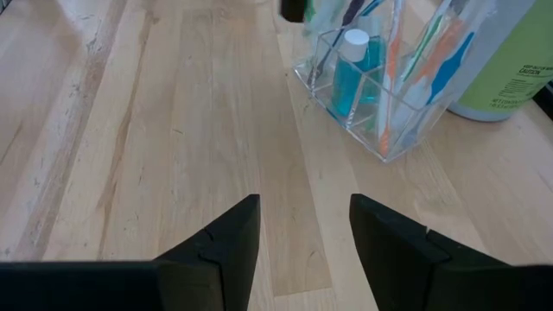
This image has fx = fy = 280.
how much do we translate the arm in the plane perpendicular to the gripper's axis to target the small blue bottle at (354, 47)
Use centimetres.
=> right by 5.8 centimeters; up by 6.0 centimeters
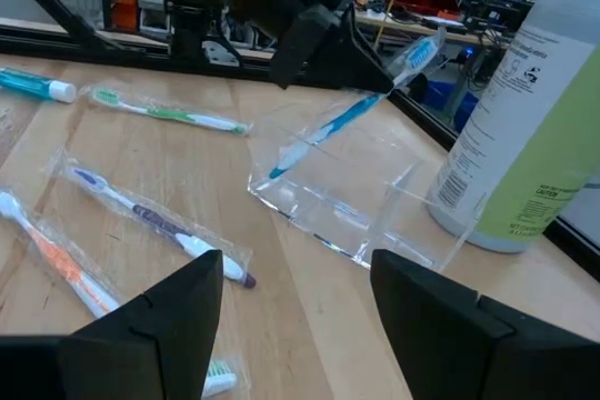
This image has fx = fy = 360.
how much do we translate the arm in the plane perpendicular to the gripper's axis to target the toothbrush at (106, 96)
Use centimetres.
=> left by 21.1 centimeters; up by 2.2 centimeters
